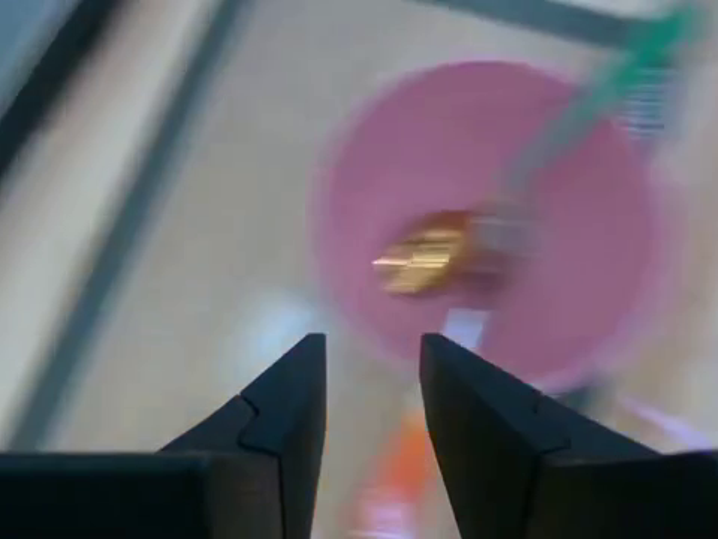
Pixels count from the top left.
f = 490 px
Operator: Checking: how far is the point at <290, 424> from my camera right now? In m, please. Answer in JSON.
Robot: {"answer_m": 0.065}
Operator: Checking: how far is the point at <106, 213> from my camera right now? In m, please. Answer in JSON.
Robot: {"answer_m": 0.289}
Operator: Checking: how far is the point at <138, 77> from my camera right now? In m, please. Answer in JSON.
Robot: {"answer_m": 0.309}
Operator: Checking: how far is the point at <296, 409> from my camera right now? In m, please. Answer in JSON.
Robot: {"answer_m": 0.069}
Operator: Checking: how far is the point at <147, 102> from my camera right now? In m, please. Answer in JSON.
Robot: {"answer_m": 0.305}
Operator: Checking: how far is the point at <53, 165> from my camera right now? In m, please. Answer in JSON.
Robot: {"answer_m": 0.298}
